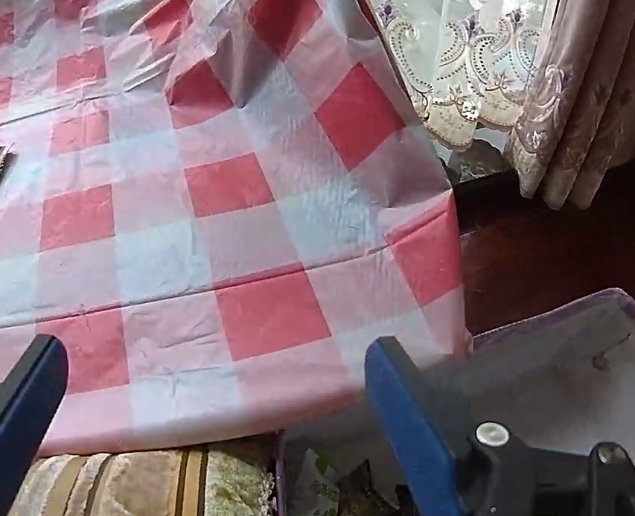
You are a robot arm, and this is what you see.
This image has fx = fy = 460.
Find which of the surface at (75, 173) and the surface at (152, 459) lies farther from the camera. the surface at (75, 173)
Measure the surface at (152, 459) to the surface at (552, 440), straight line. A rough figure will do. Say it as you would aloud. thirty-five centimetres
please estimate depth for the surface at (420, 74)
A rough figure will do. Say it as you would aloud. one hundred centimetres
